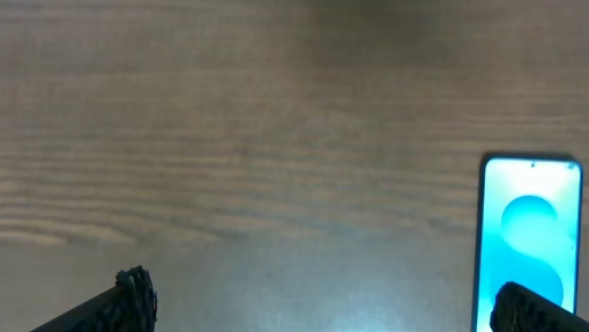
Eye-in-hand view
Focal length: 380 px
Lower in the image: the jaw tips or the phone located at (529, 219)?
The jaw tips
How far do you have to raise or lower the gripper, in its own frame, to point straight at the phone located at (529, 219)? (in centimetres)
Down 8.7 cm
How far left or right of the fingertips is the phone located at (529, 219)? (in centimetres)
Right 16.1 cm
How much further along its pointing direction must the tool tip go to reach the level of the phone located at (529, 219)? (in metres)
0.173 m
